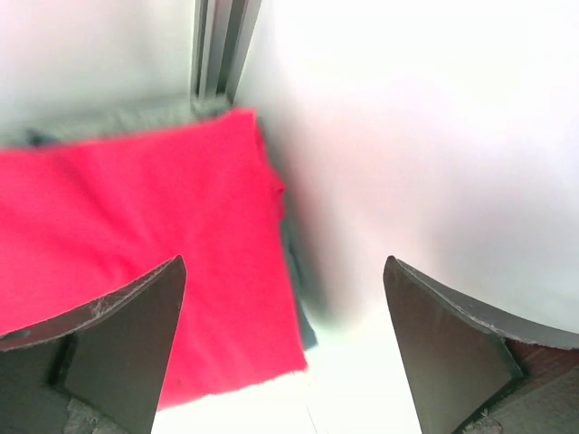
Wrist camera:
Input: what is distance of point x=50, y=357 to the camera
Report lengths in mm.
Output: 66 mm
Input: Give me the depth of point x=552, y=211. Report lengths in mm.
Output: 101 mm
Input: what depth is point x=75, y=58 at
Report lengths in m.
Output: 0.227 m
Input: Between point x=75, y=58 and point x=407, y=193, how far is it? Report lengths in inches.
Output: 8.8 in
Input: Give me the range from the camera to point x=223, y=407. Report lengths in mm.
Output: 320 mm
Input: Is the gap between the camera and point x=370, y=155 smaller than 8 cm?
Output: No
